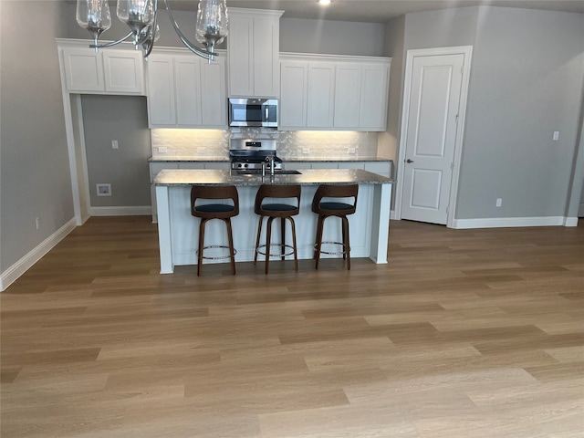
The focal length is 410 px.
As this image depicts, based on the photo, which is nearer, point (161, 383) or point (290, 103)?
point (161, 383)

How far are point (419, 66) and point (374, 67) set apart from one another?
696 millimetres

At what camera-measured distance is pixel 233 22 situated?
5340 mm

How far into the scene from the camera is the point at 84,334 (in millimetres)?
2705

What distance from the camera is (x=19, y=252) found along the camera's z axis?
374 cm

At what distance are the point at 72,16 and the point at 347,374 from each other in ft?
18.5

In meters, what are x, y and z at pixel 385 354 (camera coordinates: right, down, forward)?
(0.58, 0.84, 2.53)

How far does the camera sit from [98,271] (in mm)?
3828

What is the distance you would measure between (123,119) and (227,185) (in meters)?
3.08

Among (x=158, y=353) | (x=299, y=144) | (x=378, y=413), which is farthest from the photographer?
(x=299, y=144)

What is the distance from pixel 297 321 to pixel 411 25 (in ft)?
14.5

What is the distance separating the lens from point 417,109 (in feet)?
18.5

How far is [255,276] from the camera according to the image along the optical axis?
3.74m

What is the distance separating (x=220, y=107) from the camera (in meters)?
5.66

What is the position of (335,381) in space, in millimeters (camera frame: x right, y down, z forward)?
(240, 900, 2248)

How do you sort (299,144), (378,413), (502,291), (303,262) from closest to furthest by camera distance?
(378,413) < (502,291) < (303,262) < (299,144)

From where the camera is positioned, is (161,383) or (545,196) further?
(545,196)

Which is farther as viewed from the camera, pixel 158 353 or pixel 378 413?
pixel 158 353

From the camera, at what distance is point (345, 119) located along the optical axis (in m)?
6.05

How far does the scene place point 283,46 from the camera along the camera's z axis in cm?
593

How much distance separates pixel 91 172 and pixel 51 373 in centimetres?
420

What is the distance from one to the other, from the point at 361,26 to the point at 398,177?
232 cm

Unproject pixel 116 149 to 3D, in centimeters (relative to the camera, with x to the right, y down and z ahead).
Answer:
(-252, -100, 584)
